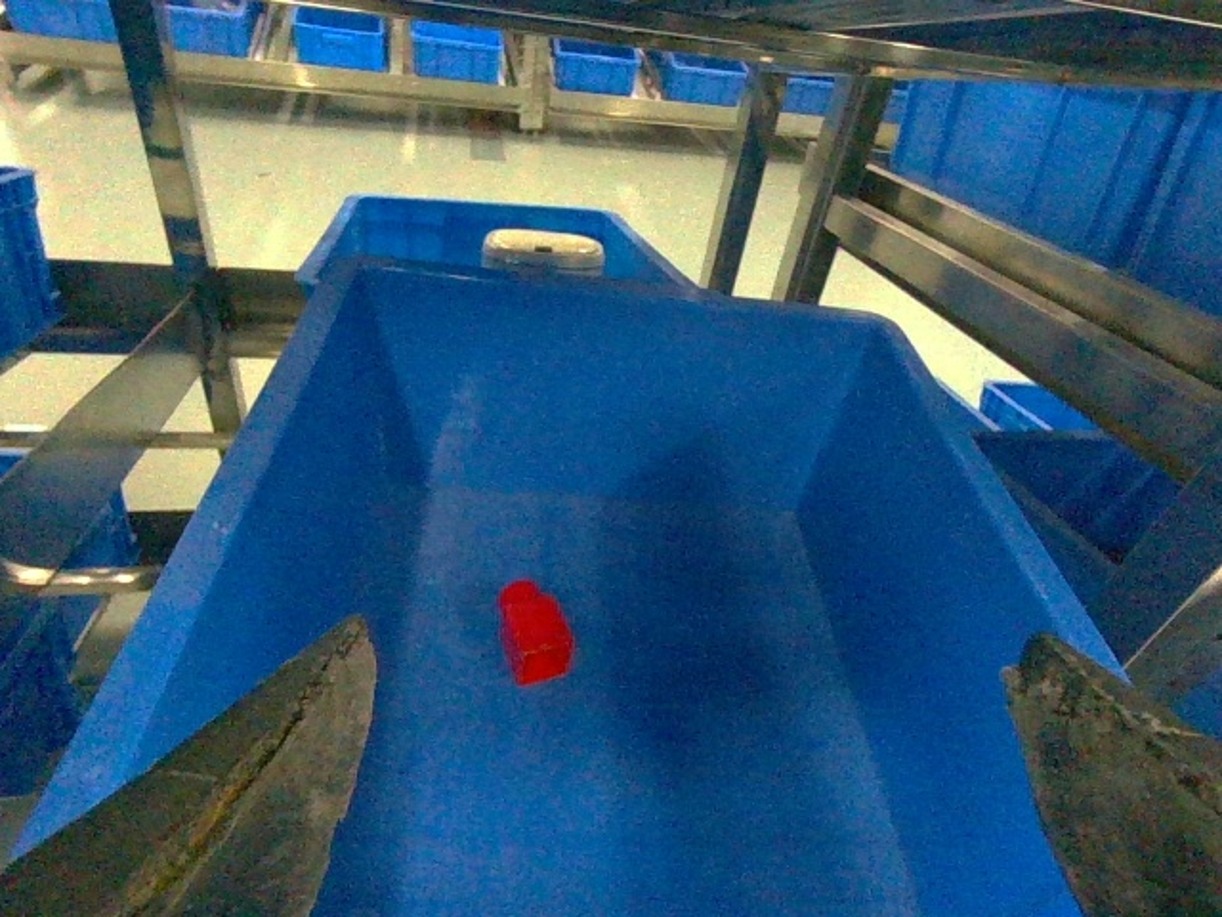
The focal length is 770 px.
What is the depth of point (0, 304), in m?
0.787
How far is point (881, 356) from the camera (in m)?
0.507
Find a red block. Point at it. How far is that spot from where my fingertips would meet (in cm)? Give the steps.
Where the fingertips would meet: at (692, 648), depth ~ 10.1 cm
Red block: at (535, 633), depth ~ 44.8 cm
Ahead = object depth - fingertip depth = 44.8 - 10.1 = 34.7 cm
Right of the fingertips ~ -6.1 cm
Down from the fingertips ~ 7.0 cm
Distance = sqrt(ahead**2 + right**2 + down**2) = sqrt(34.7**2 + (-6.1)**2 + 7.0**2) = 35.9 cm
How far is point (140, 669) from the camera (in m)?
0.230
